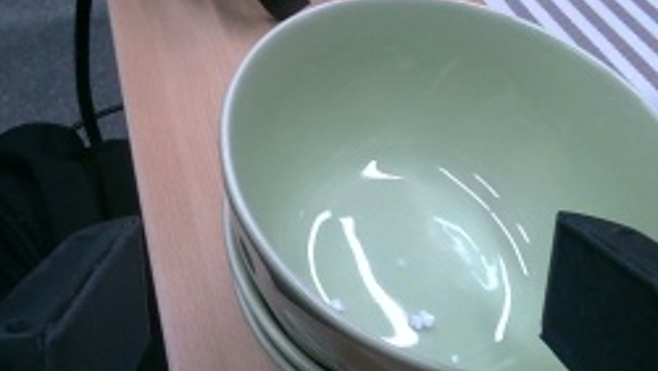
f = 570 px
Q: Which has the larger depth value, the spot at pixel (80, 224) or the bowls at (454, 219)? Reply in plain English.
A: The spot at pixel (80, 224), it's more distant.
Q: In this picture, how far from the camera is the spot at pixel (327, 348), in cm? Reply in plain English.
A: About 12.4 cm from the camera.
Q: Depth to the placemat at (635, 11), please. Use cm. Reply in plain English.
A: Somewhere near 39.9 cm.
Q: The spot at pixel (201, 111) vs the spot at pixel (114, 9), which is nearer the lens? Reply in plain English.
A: Going with the spot at pixel (201, 111).
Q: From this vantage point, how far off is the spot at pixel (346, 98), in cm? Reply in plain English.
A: Depth: 18.8 cm.
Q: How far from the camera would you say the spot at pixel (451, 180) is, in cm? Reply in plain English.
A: 20.1 cm from the camera.
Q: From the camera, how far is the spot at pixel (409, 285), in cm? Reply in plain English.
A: 18.5 cm, roughly.
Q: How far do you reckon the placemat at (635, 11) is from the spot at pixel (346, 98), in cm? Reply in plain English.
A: About 30.5 cm, straight-line.
